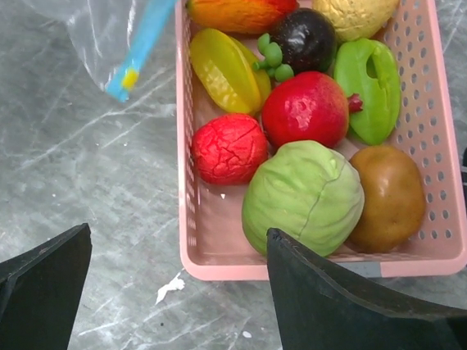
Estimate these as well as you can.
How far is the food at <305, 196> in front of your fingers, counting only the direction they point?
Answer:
~7.1 cm
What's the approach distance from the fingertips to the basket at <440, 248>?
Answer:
~6.0 cm
